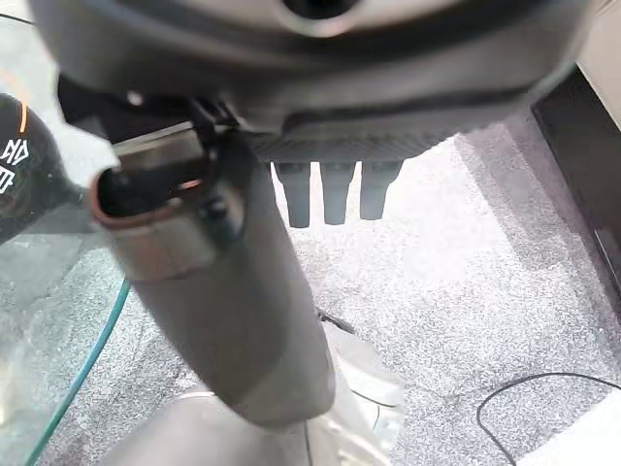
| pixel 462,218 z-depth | 60.1 cm. |
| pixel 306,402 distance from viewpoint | 8.9 cm. |
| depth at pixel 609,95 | 40.8 cm. |
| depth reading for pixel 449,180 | 61.1 cm. |
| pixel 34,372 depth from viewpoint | 55.9 cm. |
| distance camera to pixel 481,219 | 60.2 cm. |
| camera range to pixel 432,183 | 61.0 cm. |
